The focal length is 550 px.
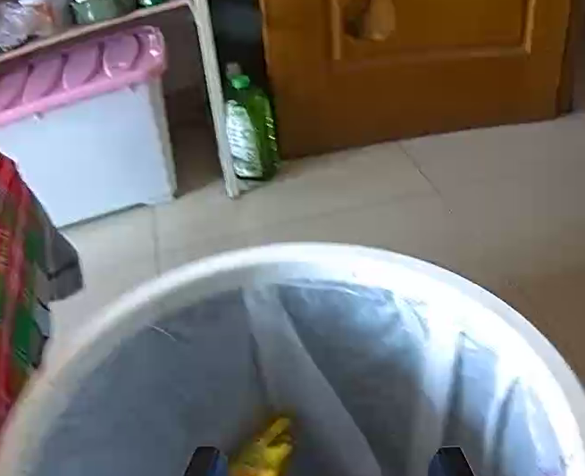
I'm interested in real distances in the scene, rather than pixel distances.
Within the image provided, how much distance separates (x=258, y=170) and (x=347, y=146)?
0.774ft

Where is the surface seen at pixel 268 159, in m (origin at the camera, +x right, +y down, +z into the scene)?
(-0.053, -0.173, 1.202)

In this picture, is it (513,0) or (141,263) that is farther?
(513,0)

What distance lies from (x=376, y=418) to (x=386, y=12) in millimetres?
1021

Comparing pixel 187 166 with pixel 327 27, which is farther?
pixel 187 166

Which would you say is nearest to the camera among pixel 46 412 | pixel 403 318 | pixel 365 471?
pixel 46 412

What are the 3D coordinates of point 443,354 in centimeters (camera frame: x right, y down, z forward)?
(7.3, 5.5, 25.4)

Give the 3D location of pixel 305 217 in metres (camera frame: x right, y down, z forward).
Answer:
(0.025, -0.041, 1.107)

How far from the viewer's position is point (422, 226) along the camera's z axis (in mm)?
1061

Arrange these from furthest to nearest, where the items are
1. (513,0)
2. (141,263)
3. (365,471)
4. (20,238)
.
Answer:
(513,0), (141,263), (20,238), (365,471)

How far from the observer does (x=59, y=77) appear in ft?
3.43

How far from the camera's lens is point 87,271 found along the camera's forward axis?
1.04 metres

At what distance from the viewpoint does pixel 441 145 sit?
1.30 meters

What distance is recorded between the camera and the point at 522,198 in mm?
1114

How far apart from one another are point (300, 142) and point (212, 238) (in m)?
0.33

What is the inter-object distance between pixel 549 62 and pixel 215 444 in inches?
52.53

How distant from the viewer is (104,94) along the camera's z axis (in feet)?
3.22

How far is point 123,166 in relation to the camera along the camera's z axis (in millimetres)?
1103

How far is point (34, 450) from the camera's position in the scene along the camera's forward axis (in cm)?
20.2

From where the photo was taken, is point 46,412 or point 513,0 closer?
point 46,412

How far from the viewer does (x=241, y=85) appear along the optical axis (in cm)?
110.8

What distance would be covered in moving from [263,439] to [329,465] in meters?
0.05

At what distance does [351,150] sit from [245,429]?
3.470 ft
